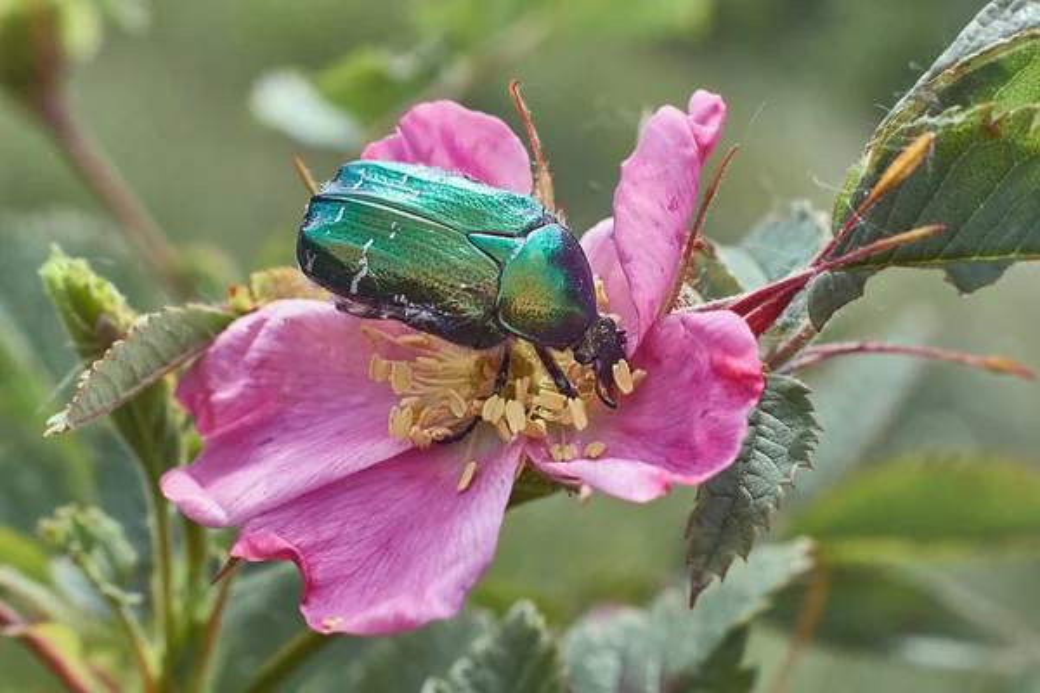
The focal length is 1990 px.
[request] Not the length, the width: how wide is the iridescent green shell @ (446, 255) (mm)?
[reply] My estimate is 8 millimeters.
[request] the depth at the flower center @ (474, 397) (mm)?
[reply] About 107 millimeters from the camera.
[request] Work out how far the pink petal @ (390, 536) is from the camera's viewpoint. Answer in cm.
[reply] The depth is 9.8 centimeters.
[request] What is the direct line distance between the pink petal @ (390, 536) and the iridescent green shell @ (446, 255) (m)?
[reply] About 0.015 meters apart.
